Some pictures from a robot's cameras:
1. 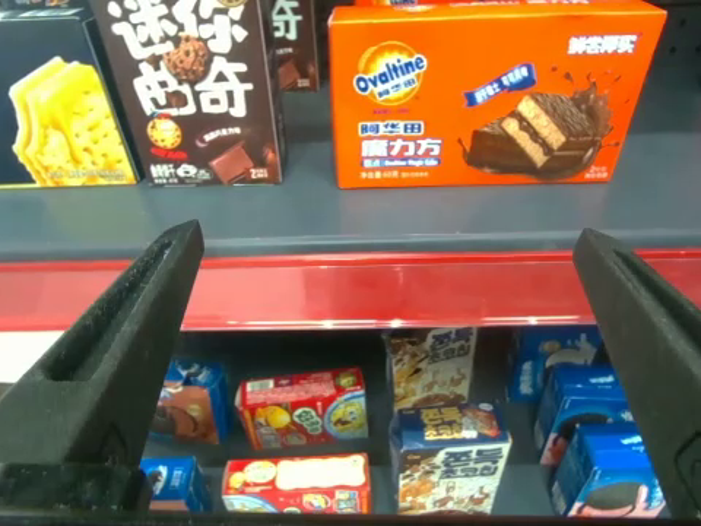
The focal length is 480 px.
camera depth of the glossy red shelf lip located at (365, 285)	26.4 cm.
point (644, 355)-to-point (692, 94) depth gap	33.2 cm.
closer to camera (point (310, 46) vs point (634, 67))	Point (634, 67).
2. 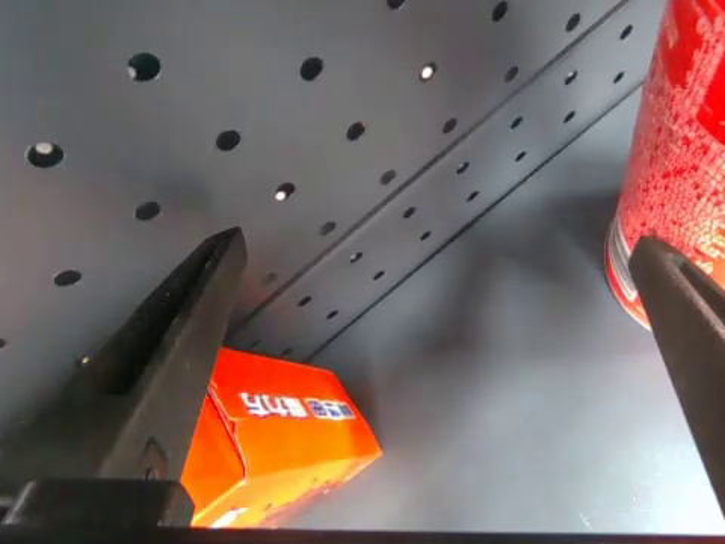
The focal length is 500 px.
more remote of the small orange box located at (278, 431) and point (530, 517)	Point (530, 517).
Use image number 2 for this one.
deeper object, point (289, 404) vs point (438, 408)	Point (438, 408).
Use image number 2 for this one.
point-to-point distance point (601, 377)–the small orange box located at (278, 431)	11.6 cm.
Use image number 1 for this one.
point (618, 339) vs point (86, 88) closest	Point (618, 339).
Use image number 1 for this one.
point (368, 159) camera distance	30.2 cm.
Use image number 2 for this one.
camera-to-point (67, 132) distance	9.7 cm.
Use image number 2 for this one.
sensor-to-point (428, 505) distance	17.9 cm.
